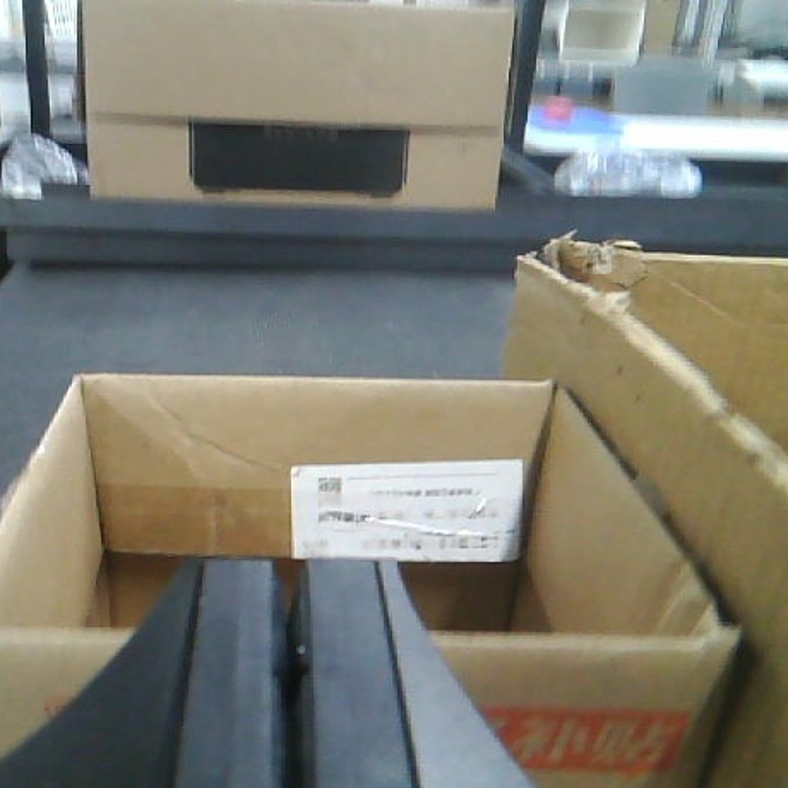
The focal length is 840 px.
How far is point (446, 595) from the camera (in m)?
0.36
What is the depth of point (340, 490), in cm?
33.6
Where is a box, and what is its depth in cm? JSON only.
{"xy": [285, 101], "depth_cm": 92.9}
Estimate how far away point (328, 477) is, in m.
0.34
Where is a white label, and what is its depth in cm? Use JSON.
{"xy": [434, 513], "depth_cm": 33.7}
